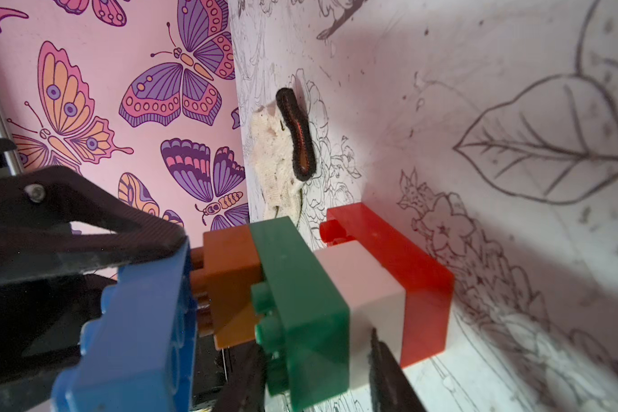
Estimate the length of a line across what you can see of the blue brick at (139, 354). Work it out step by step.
Real size ~ 3.2 cm
Edges: (81, 350), (194, 358)
Size in pixels = sqrt((194 - 81)**2 + (358 - 350)**2) = 113 px
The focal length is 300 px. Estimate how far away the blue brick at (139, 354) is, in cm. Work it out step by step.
Distance = focal length * real size / size in pixels = 300 * 3.2 / 113 = 8.5 cm
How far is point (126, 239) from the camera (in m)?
0.112
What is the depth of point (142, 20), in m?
0.515
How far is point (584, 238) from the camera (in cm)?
6.3
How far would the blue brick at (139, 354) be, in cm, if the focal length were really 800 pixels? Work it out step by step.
Distance = focal length * real size / size in pixels = 800 * 3.2 / 113 = 22.7 cm
